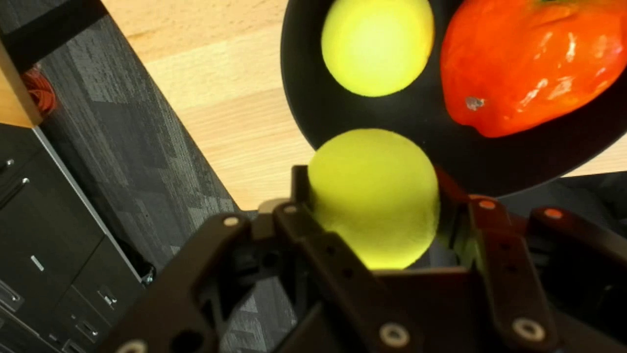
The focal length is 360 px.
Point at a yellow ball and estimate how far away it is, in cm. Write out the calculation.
Location: (373, 180)
Opposite edges: (312, 204), (437, 193)
Size in pixels = sqrt((437 - 312)^2 + (204 - 193)^2) = 125 px
Actual size: about 4.8 cm
Depth = focal length * actual size / size in pixels = 360 * 4.8 / 125 = 13.8 cm
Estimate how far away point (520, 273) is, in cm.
8.3
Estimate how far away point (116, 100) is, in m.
1.415
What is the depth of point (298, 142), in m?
0.295
